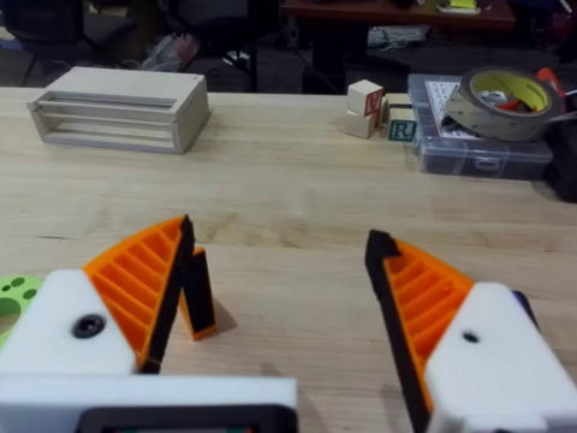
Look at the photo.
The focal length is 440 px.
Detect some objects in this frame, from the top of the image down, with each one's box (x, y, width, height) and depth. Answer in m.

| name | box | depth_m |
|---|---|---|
| black office chair | [2, 0, 133, 87] | 1.926 |
| tape roll | [446, 67, 118, 75] | 0.469 |
| wooden box | [28, 67, 181, 87] | 0.498 |
| clear plastic case | [409, 75, 144, 105] | 0.464 |
| wooden letter block | [346, 81, 37, 34] | 0.509 |
| wooden letter block | [345, 109, 34, 29] | 0.537 |

